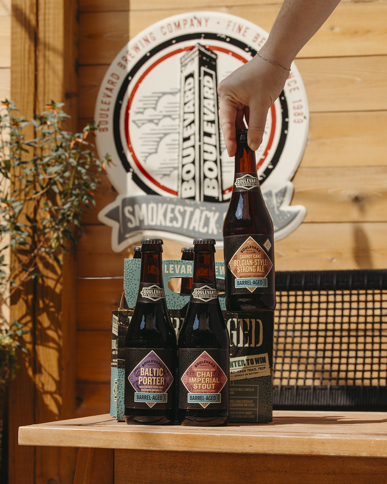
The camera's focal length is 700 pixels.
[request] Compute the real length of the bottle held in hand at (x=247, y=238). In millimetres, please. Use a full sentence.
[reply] The actual length of the bottle held in hand at (x=247, y=238) is close to 236 mm.
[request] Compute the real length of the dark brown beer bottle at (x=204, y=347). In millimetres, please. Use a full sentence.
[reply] The actual length of the dark brown beer bottle at (x=204, y=347) is close to 221 mm.
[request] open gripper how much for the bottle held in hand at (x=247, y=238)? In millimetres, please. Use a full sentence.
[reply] In reality, the bottle held in hand at (x=247, y=238) is 64 mm wide.
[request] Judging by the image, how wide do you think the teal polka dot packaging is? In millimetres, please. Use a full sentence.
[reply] Side to side, the width of the teal polka dot packaging is about 216 mm.
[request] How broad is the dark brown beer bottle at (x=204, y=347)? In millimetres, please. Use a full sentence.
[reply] Width-wise, the dark brown beer bottle at (x=204, y=347) comes in at 60 mm.
